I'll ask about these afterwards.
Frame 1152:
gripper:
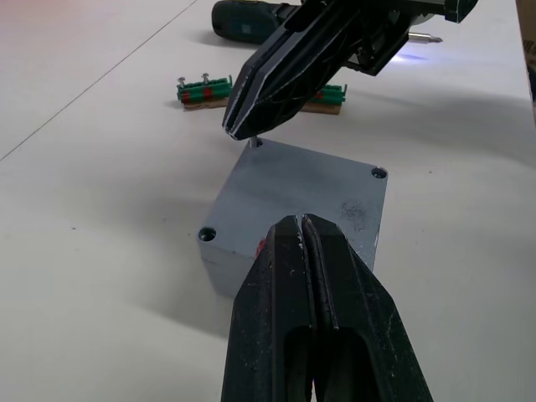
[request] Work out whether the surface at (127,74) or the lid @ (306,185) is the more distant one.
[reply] The more distant is the surface at (127,74).
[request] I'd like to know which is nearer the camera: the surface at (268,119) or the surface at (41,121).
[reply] The surface at (268,119), it seems.
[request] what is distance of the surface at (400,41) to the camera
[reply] 14.9 centimeters.
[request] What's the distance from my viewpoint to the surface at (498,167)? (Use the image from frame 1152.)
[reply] Looks like 24.5 centimeters.
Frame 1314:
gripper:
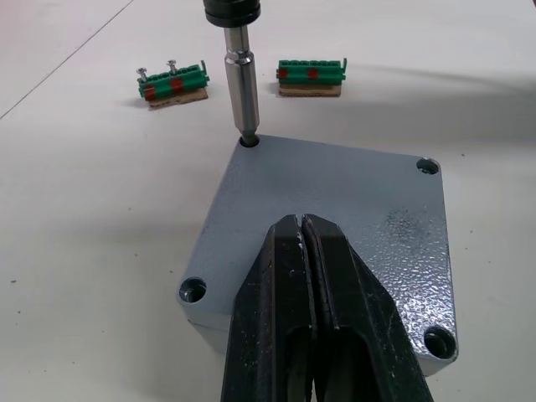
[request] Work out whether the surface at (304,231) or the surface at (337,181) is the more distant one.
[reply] It would be the surface at (337,181).
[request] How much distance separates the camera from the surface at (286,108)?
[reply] 22.6 centimeters from the camera.
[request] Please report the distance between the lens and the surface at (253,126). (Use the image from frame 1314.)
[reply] Looks like 11.9 centimeters.
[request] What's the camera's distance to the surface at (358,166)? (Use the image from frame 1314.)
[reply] Approximately 11.9 centimeters.
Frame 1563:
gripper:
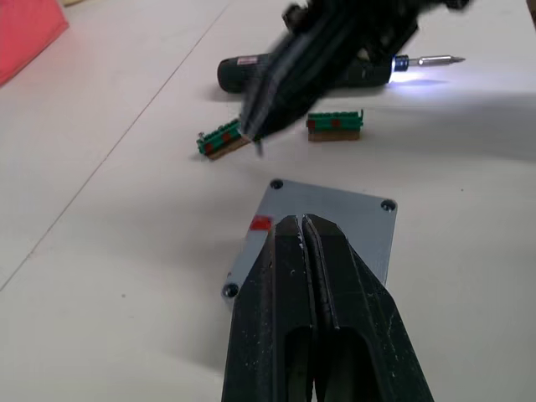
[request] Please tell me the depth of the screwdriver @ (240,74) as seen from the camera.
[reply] Somewhere near 31.3 centimeters.
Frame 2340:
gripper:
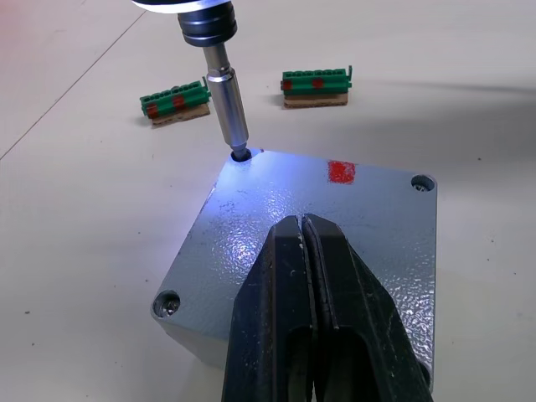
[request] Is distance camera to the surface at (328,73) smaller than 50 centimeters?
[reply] yes
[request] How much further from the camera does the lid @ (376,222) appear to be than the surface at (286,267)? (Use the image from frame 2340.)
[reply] 2.9 centimeters.
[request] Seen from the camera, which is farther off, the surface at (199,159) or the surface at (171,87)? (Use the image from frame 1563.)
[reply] The farther one is the surface at (171,87).
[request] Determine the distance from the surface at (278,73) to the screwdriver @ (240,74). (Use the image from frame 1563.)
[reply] Estimated: 19.2 centimeters.
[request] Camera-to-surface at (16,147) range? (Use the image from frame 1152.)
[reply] Somewhere near 25.8 centimeters.
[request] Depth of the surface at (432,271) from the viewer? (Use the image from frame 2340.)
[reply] Around 9.2 centimeters.
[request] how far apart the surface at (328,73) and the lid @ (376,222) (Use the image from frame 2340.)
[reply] 15.2 centimeters
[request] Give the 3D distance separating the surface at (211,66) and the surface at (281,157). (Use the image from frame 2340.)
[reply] ~4.2 centimeters
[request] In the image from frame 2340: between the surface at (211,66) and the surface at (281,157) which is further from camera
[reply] the surface at (281,157)
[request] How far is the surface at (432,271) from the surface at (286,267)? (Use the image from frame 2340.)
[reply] Roughly 4.7 centimeters.
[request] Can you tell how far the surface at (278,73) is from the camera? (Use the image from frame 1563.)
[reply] Close to 13.6 centimeters.
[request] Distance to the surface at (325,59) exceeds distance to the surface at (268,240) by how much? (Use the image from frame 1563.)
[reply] It's 6.1 centimeters deeper.
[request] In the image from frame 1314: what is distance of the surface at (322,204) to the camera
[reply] About 10.8 centimeters.
